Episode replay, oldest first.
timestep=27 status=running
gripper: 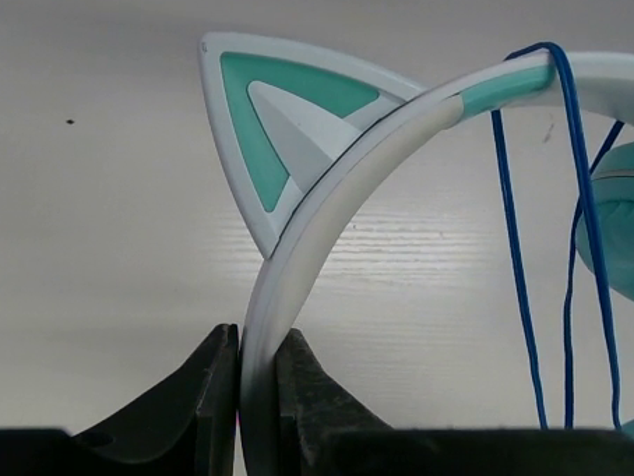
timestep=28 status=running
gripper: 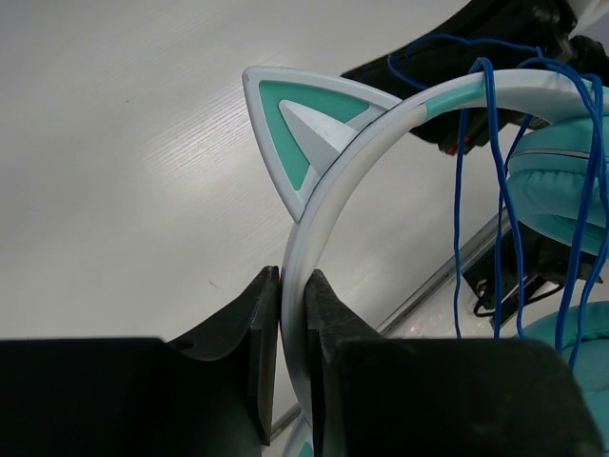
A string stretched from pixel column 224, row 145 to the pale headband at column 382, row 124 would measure 38cm.
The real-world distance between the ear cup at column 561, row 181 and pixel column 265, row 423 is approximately 13cm.
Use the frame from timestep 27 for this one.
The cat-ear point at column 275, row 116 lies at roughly 13cm from the camera.
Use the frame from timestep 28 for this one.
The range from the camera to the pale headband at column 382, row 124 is 12cm.
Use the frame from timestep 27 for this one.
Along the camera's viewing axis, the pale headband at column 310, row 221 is 13cm out.
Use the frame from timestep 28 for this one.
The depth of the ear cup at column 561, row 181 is 13cm.
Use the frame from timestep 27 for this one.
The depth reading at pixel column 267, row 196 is 13cm.
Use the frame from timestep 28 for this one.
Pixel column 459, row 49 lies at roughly 22cm from the camera.
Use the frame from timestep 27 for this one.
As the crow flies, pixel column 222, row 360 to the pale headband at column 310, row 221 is 4cm.
